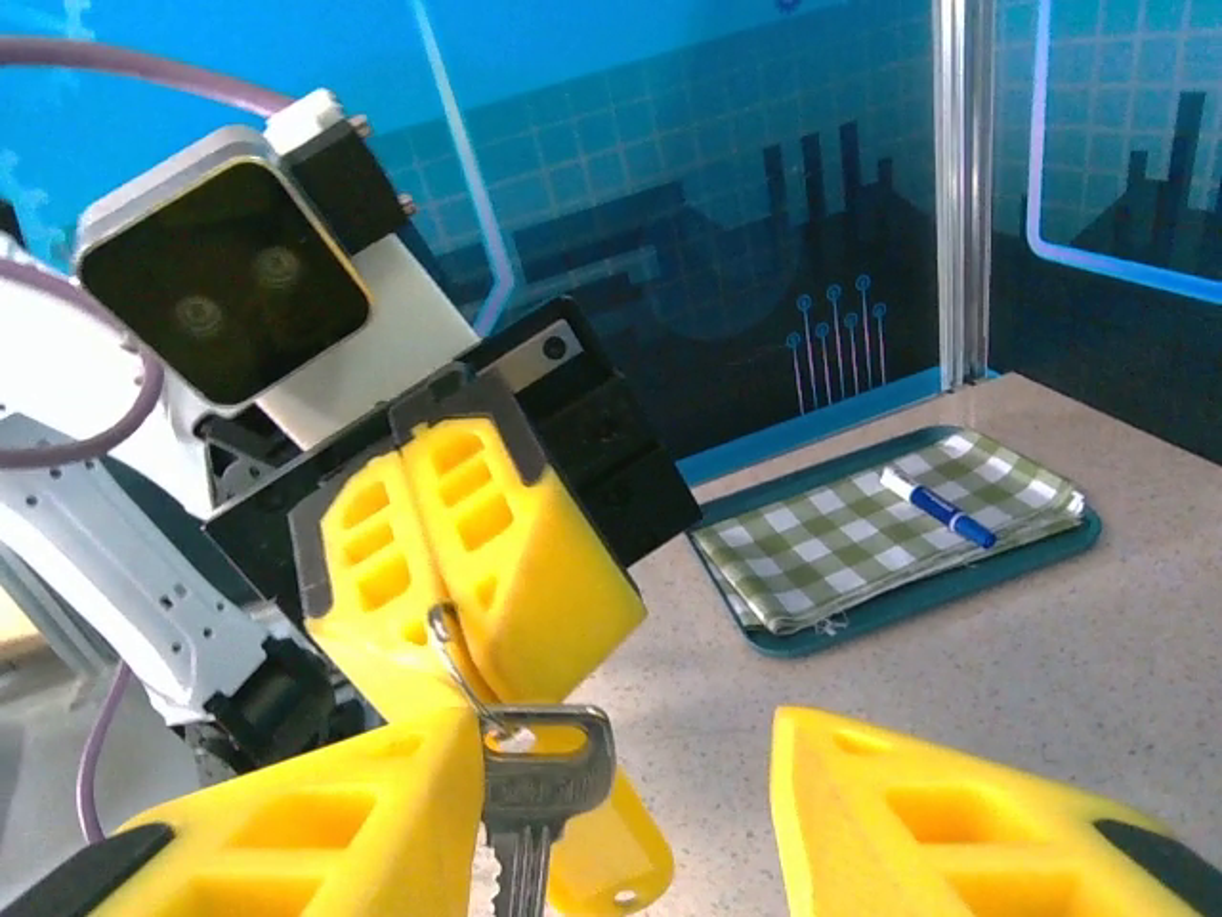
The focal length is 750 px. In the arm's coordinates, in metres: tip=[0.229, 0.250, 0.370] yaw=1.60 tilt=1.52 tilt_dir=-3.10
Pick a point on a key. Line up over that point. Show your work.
Key: pixel (548, 749)
Going straight down, the gripper lands: below the image
Gap right in the image ≈ -0.014 m
Gap up in the image ≈ 0.009 m
Image right, in the arm's axes = (cos(yaw), sin(yaw)) = (cos(1.60), sin(1.60)) = (-0.029, 1.000)
Image up, in the arm's axes = (-sin(yaw), cos(yaw)) = (-1.000, -0.029)
Move = gap right · image right + gap up · image up = -0.014 · (-0.029, 1.000) + 0.009 · (-1.000, -0.029) = (-0.009, -0.014) m
Goal = tip + move = (0.229, 0.250) + (-0.009, -0.014) = (0.220, 0.236) m
Distance to move = √((-0.009)² + (-0.014)²) = 0.017 m
Already lined up (within 0.02 m)? 0.017 < 0.02, so yes
